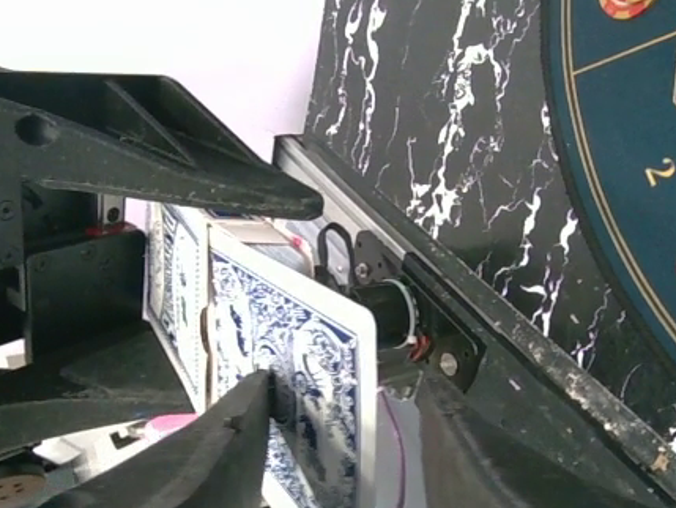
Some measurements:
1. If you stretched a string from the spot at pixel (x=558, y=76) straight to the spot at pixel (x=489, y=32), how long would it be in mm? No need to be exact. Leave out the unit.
79
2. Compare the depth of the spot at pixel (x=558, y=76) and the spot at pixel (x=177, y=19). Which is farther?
spot at pixel (x=177, y=19)
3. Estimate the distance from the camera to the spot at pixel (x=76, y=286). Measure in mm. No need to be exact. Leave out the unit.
219
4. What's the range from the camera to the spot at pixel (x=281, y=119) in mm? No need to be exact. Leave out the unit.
763
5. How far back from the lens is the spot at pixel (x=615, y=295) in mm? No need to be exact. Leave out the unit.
377
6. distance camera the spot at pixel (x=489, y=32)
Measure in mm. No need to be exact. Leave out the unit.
455
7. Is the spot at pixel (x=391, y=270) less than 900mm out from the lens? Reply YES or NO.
YES
